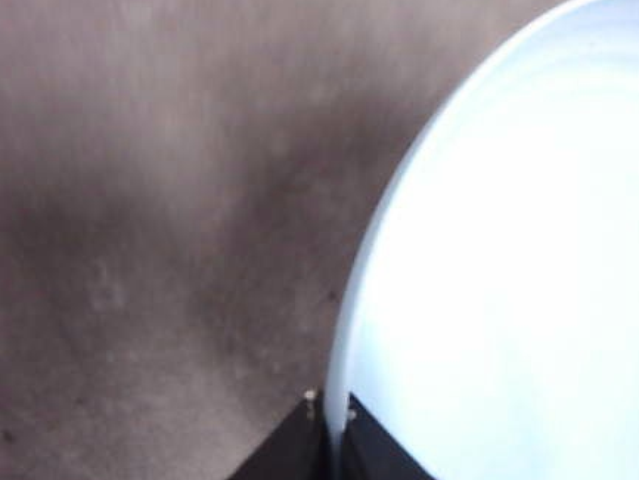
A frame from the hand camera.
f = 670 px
The distance between the lens and the surface at 387,77 is 37.3cm.
In camera coordinates, the surface at 511,77 has a depth of 16.6cm.
Seen from the camera, the surface at 154,282 lies at a depth of 30.2cm.
In this image, the depth of the surface at 160,474 is roughly 27.4cm.
The real-world distance between the surface at 154,282 and the surface at 574,244 is approximately 18.9cm.
Of the surface at 574,244 and the surface at 170,380, the one nearer the lens is the surface at 574,244.
